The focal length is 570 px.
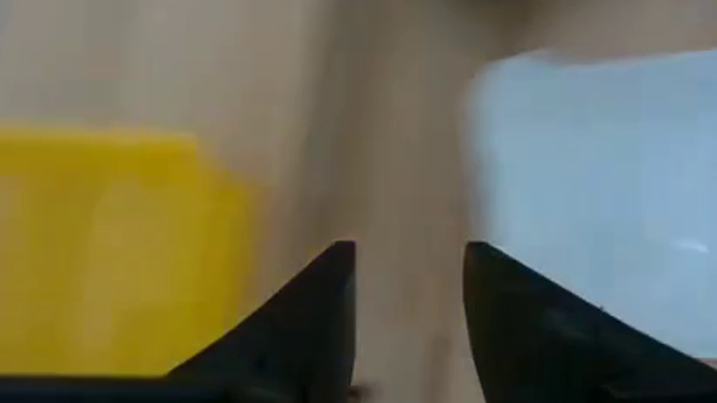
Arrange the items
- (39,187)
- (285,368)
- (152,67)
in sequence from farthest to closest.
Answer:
(152,67) → (39,187) → (285,368)

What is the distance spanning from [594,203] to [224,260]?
21.2cm

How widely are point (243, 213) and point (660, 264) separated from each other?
0.227 m

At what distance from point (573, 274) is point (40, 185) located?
0.269 meters

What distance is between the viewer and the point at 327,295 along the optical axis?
8.0 centimetres

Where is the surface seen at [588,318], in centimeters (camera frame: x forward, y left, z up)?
(7.5, -3.0, -1.5)

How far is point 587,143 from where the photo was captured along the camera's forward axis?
324 mm

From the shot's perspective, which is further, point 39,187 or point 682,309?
point 682,309

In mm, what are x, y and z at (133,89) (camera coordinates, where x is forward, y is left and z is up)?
(253, 101, 51)

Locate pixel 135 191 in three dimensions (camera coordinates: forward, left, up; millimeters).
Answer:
(216, 85, 4)

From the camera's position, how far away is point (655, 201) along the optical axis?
31.0 centimetres

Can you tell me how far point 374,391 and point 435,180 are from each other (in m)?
0.135

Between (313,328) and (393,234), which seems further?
(393,234)

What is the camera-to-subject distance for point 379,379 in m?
0.352

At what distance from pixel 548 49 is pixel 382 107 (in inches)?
4.25

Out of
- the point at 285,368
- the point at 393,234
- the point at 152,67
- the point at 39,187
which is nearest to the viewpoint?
the point at 285,368

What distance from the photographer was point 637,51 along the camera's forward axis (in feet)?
1.049

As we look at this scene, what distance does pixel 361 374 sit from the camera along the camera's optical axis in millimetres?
356

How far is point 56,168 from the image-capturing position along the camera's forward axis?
0.700 feet

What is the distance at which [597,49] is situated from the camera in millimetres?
327

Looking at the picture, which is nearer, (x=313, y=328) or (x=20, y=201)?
(x=313, y=328)

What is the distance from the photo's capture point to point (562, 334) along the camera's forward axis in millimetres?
70

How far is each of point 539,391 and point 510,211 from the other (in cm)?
27.0
